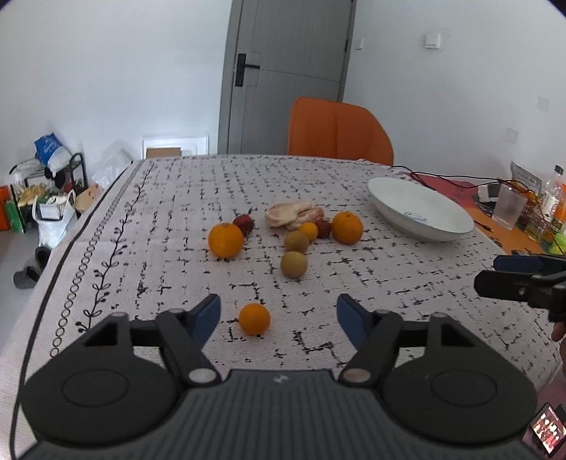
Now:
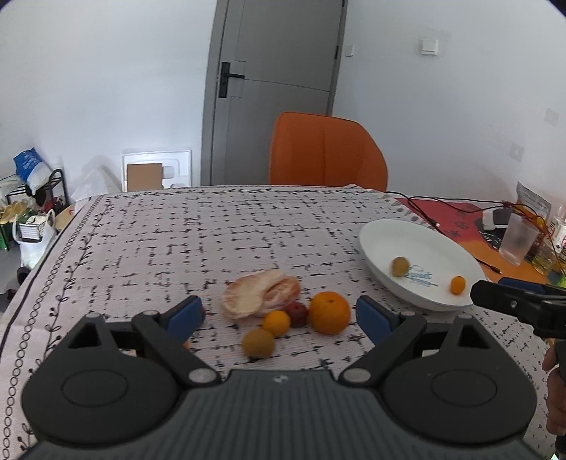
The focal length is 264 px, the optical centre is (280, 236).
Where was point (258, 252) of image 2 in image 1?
[288, 194]
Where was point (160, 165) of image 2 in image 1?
[179, 149]
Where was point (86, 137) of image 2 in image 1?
[107, 123]
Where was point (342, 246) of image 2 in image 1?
[354, 195]
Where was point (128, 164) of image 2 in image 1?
[148, 148]
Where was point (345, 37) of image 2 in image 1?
[354, 31]
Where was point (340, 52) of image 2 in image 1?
[350, 46]
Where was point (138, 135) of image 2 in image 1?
[157, 121]
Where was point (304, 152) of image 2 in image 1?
[318, 132]
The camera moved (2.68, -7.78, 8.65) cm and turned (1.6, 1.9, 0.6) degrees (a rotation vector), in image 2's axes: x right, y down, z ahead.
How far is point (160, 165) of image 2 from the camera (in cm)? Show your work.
In image 1: (179, 149)
Lens distortion: too large to triangulate
Estimated depth: about 150.7 cm
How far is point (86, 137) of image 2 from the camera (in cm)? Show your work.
In image 1: (107, 123)
Lens distortion: too large to triangulate
Estimated depth: about 128.1 cm
